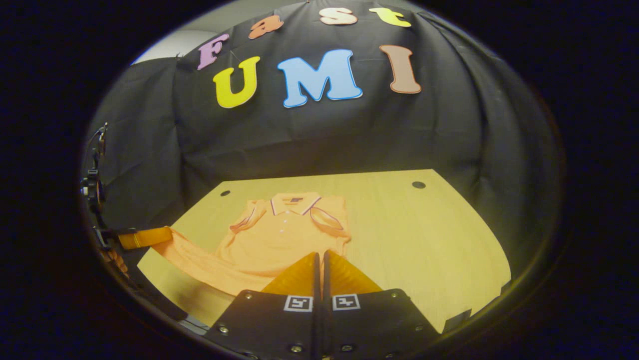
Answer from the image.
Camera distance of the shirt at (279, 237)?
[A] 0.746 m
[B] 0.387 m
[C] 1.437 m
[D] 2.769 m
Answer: B
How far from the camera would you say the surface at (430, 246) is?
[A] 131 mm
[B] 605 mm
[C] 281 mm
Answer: C
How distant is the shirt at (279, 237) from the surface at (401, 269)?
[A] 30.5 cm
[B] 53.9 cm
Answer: A
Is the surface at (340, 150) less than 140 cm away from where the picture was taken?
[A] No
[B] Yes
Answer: B
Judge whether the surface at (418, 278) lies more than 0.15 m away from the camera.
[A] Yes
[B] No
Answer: A
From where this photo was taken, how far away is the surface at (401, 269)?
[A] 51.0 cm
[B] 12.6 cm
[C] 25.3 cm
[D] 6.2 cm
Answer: C
